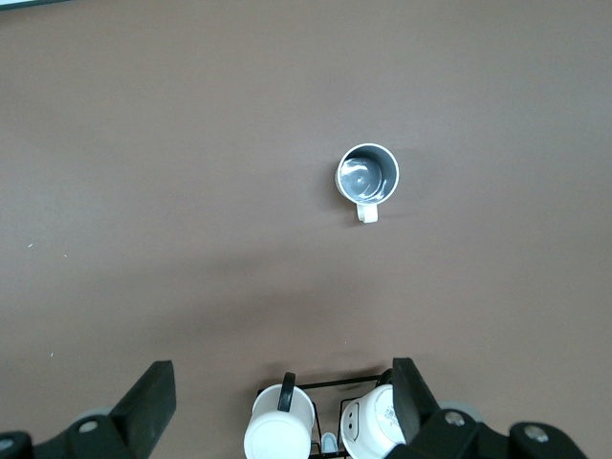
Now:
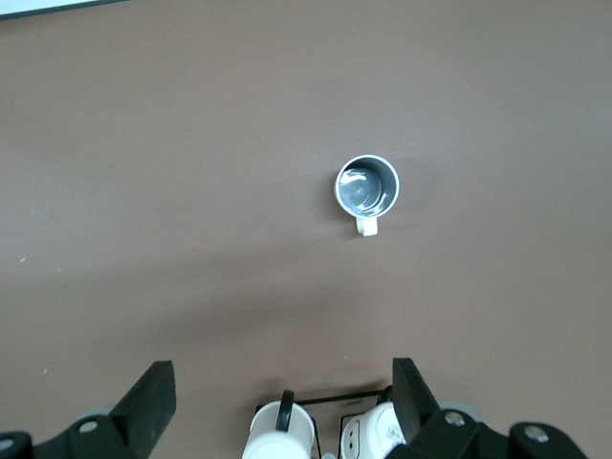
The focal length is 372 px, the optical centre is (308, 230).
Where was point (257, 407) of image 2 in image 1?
[259, 391]
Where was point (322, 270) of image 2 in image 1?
[323, 257]
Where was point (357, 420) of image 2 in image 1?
[356, 402]
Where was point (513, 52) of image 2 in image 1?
[512, 44]
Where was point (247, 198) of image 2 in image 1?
[250, 186]
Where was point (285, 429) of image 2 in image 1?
[286, 409]
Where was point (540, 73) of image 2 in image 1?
[539, 65]
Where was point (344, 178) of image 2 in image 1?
[345, 167]
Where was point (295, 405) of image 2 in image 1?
[296, 388]
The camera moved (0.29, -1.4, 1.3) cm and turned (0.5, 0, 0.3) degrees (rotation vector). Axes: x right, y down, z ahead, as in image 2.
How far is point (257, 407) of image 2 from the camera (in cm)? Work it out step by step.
Same point in image 1: (259, 391)
Lens distortion: small
With the camera's turn undone = (259, 391) rotated by (-0.5, 0, -0.3) degrees = (260, 395)
Shift in y = 395 - 407 = -12 px
Pixels from centre = 395 - 230 = 165 px
Depth = (focal length * move down - pixels from centre * move ahead) / shift = (372 * (-1.4) - 165 * 1.3) / (-12) = (-520.8 - 214.5) / (-12) = -735.3 / (-12) = 61.3 cm
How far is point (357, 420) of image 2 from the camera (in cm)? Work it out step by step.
Same point in image 1: (356, 402)
Lens distortion: small
With the camera's turn undone = (356, 402) rotated by (-0.5, 0, -0.3) degrees = (357, 406)
Shift in y = 406 - 420 = -14 px
Pixels from centre = 406 - 230 = 176 px
Depth = (focal length * move down - pixels from centre * move ahead) / shift = (372 * (-1.4) - 176 * 1.3) / (-14) = (-520.8 - 228.8) / (-14) = -749.6 / (-14) = 53.5 cm
